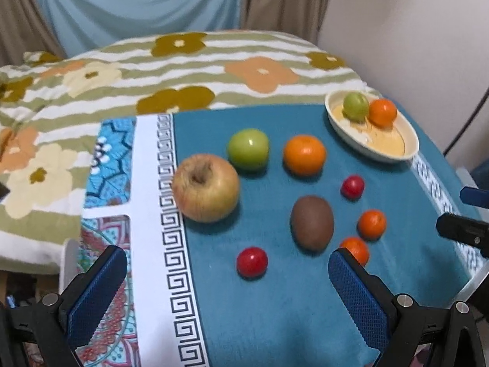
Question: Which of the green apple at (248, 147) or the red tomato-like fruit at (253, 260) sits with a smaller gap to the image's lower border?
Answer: The red tomato-like fruit

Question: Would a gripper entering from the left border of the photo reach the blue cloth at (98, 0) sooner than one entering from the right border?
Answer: Yes

